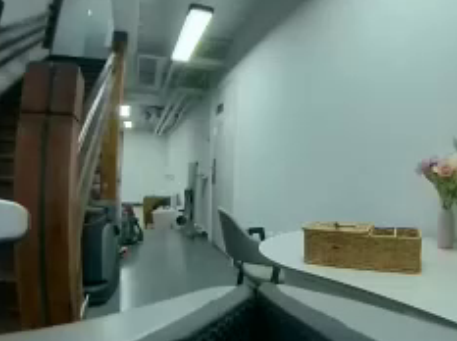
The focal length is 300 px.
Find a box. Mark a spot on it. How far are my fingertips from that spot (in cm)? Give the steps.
Where the fingertips would meet: at (239, 281), depth ~ 10.7 cm
Box: at (361, 247), depth ~ 73.5 cm
Ahead = object depth - fingertip depth = 73.5 - 10.7 = 62.8 cm
Right of the fingertips ~ 27.8 cm
Down from the fingertips ~ 22.7 cm
Total distance = sqrt(ahead**2 + right**2 + down**2) = sqrt(62.8**2 + 27.8**2 + 22.7**2) = 72.3 cm
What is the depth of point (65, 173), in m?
0.77
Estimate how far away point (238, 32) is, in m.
3.29
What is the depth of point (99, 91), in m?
1.67
